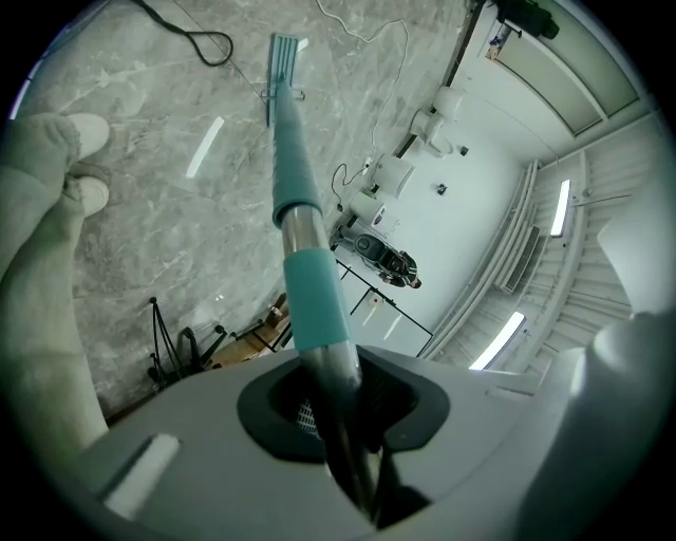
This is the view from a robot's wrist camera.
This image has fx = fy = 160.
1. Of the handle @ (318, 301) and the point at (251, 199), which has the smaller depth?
the handle @ (318, 301)
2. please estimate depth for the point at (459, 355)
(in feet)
6.7 ft
